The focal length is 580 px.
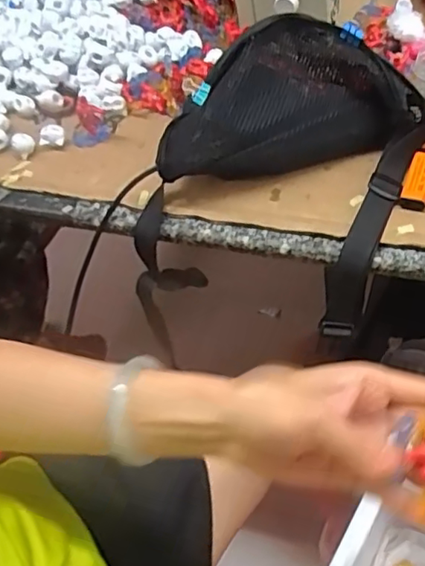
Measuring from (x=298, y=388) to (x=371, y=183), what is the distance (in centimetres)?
25.9

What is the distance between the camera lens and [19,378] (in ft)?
1.332

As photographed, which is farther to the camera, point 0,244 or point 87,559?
point 0,244

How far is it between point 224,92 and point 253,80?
29mm

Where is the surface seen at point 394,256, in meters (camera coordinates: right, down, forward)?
(0.159, -0.022, 0.478)

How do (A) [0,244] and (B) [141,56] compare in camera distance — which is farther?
(A) [0,244]

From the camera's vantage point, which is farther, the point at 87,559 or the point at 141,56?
the point at 141,56

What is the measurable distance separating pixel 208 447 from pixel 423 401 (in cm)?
13.0

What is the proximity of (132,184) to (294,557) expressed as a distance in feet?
2.512

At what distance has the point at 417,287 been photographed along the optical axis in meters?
0.733

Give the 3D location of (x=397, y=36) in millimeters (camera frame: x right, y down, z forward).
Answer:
(221, -291, 647)

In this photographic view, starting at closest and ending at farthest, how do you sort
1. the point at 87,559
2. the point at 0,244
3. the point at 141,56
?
the point at 87,559 < the point at 141,56 < the point at 0,244

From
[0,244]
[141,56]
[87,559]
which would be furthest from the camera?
[0,244]

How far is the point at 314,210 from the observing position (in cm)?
51.7

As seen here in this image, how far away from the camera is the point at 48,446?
0.400 metres

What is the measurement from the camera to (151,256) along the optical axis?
0.582 metres

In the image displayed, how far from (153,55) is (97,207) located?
236mm

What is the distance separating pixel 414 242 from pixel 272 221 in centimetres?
13.2

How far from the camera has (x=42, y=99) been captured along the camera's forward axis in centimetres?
71.0

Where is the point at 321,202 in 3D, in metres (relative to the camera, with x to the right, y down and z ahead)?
(0.104, -0.074, 0.521)

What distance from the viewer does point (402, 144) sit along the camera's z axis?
513 mm

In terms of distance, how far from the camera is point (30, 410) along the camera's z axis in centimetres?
39.6

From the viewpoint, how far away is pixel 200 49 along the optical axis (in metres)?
0.721
